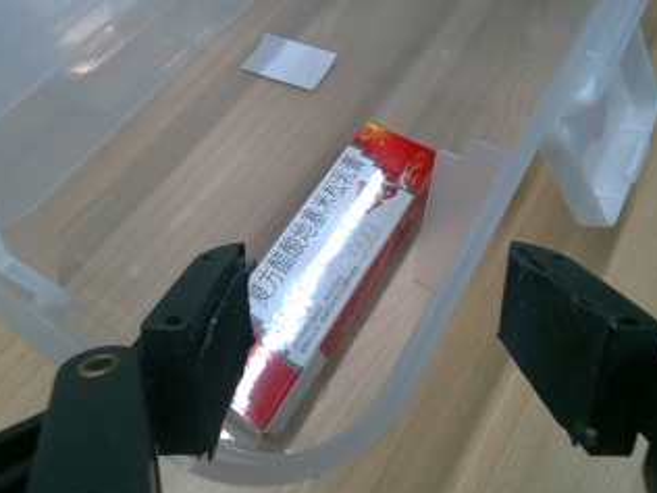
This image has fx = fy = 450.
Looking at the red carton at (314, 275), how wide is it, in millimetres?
About 44 millimetres.
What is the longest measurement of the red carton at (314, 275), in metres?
0.140 metres.
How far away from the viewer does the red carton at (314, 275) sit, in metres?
I'd say 0.186 metres.
